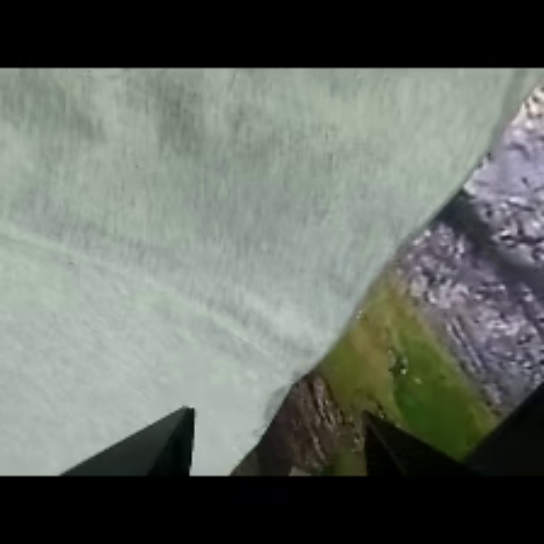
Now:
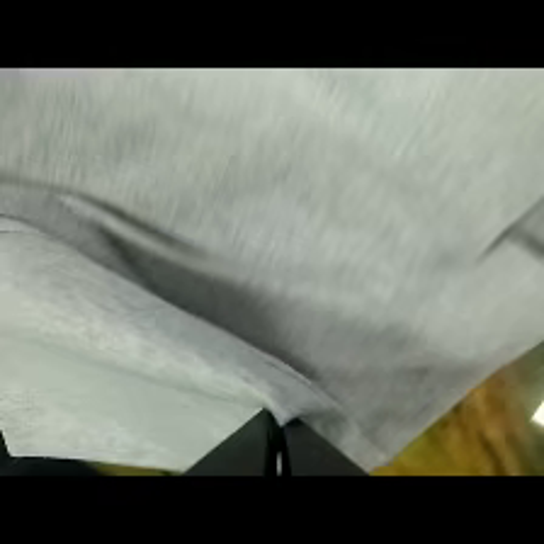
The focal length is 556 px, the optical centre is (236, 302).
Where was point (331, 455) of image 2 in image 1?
on the gripper
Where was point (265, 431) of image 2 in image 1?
on the gripper
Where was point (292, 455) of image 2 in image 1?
on the gripper
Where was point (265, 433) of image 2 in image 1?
on the gripper
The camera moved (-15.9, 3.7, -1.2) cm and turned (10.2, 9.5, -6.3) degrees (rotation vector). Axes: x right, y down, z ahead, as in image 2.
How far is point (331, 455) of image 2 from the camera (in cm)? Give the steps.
Match in image 1: it moves with the camera, so can't triangulate
Estimated depth ≈ 12.5 cm
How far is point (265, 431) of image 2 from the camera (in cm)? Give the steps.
Match in image 1: it moves with the camera, so can't triangulate
Estimated depth ≈ 14.3 cm
